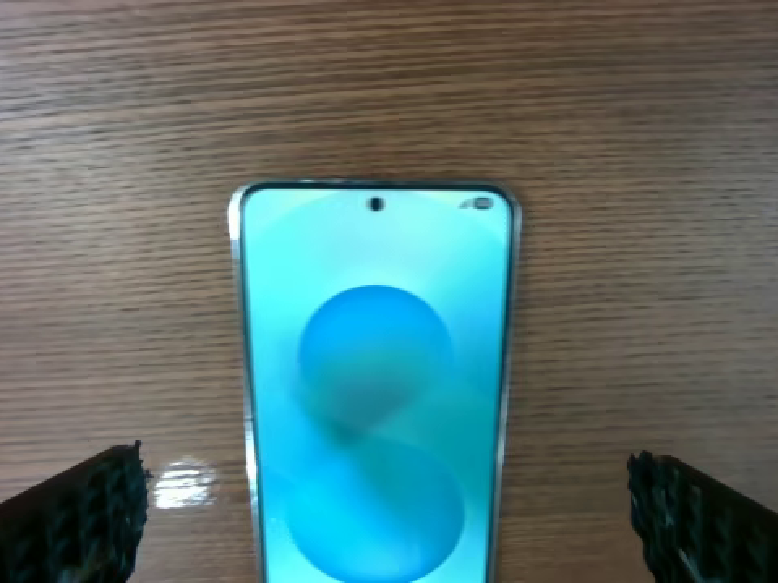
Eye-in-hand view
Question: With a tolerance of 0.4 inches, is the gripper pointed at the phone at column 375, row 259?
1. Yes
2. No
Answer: 2. No

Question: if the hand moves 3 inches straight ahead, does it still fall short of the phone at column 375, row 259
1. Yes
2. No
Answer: 2. No

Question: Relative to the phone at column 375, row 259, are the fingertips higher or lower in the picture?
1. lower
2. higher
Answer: 1. lower

